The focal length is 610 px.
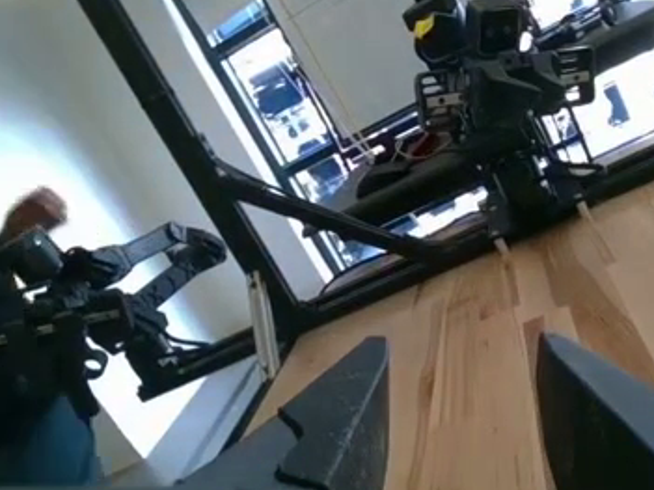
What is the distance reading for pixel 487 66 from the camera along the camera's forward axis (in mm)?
553

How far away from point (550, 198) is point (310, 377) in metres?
0.36

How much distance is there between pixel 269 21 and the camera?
3.54 meters

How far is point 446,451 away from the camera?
0.43m

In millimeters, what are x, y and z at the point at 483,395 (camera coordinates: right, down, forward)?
(126, 121, 470)

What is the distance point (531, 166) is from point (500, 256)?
0.12 meters

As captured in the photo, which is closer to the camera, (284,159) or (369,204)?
(369,204)

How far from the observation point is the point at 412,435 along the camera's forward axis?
47.4 cm

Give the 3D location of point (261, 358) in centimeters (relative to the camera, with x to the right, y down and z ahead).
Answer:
(-8.1, 14.8, 80.0)

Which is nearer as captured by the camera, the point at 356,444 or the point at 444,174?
the point at 356,444

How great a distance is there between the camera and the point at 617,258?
0.55 m

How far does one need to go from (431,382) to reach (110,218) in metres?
3.01

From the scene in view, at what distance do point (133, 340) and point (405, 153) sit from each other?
0.64 meters

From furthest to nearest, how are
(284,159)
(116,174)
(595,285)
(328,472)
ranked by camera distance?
1. (284,159)
2. (116,174)
3. (595,285)
4. (328,472)

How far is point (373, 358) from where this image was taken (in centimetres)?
9.2

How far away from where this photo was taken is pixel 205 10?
3.66 m

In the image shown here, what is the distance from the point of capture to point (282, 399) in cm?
68.6

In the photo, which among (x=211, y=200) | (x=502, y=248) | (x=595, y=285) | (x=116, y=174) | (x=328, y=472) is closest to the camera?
(x=328, y=472)

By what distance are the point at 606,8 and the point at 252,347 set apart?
0.88 metres

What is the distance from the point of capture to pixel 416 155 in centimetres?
120.4

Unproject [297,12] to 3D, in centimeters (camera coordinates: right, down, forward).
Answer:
(-15.4, -130.5, 345.8)

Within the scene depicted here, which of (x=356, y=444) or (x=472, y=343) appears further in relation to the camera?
(x=472, y=343)

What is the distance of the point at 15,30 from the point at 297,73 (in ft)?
4.58
